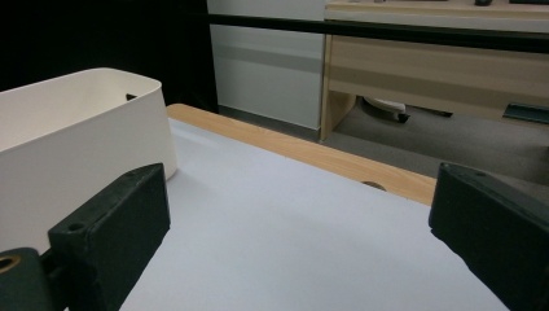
The wooden desk at pixel (421, 58) and the bin at pixel (70, 139): which of them is farther from the lens? Format: JSON
Answer:
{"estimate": "wooden desk"}
Which sits further from the lens, the surface at (443, 130) or the surface at (144, 200)? Format: JSON
Answer:
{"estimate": "surface at (443, 130)"}
I want to know how far the surface at (156, 294) is from the camera. In cm, please. Format: JSON
Answer:
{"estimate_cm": 29}
Guess how far the surface at (247, 100) is from the lens. In cm, please. Format: JSON
Answer:
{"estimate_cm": 179}
